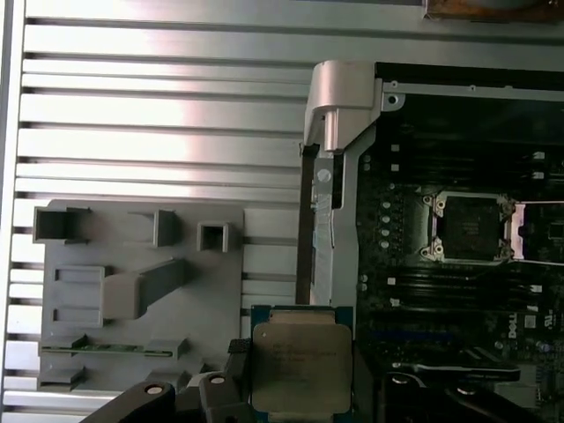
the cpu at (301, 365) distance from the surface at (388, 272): 24 cm
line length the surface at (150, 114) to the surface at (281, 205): 18 cm
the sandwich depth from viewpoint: not in view
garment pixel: no garment in view
